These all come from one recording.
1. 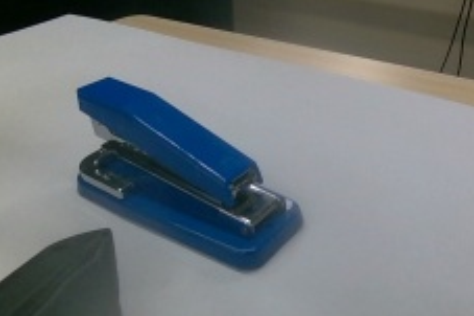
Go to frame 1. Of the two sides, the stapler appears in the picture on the left.
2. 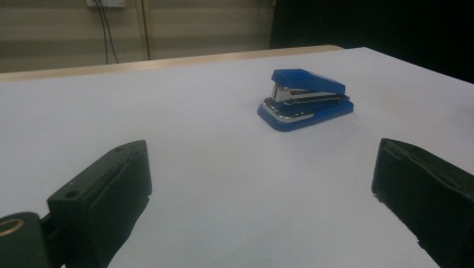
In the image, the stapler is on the right.
